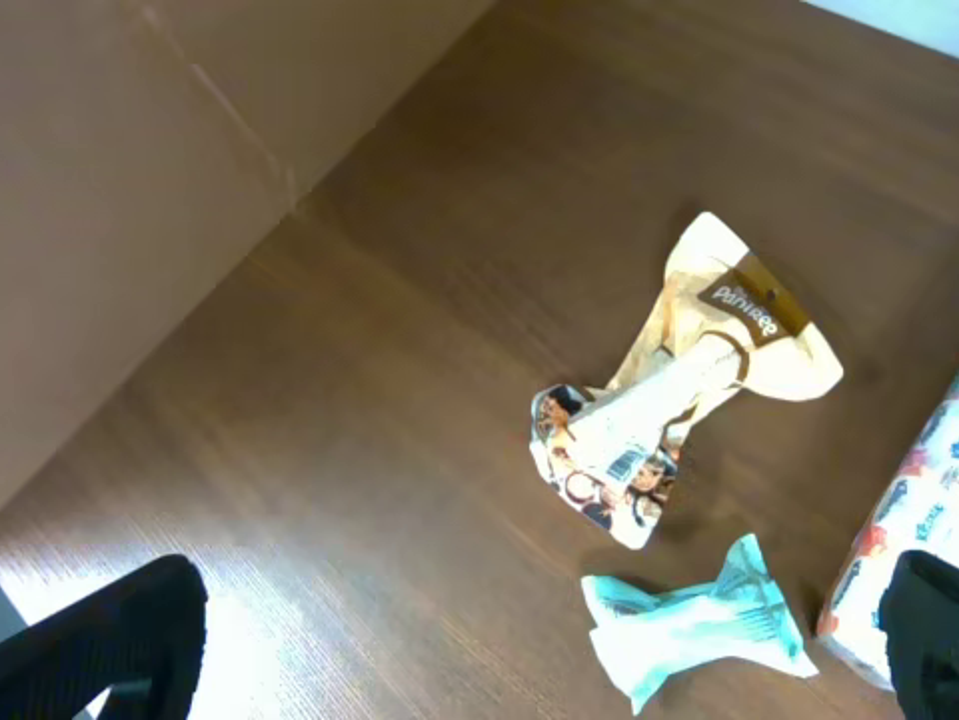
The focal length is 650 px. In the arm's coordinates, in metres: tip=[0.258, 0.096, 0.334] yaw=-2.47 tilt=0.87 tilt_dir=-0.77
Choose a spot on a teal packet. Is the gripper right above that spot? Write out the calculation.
Teal packet: at (662, 633)
Going straight down, the gripper lands at: (648, 629)
Gap right in the image ≈ 0.008 m
Gap up in the image ≈ -0.001 m
Image right, in the arm's axes = (cos(yaw), sin(yaw)) = (cos(-2.47), sin(-2.47)) = (-0.783, -0.622)
Image up, in the arm's axes = (-sin(yaw), cos(yaw)) = (0.622, -0.783)
Move = gap right * image right + gap up * image up = 0.008 * (-0.783, -0.622) + (-0.001) * (0.622, -0.783) = (-0.007, -0.004) m
New position = tip + move = (0.258, 0.096) + (-0.007, -0.004) = (0.251, 0.092) m
Distance to move = sqrt((-0.007)^2 + (-0.004)^2) = 0.008 m
Lined up (within 0.02 m)? 0.008 < 0.02, so yes
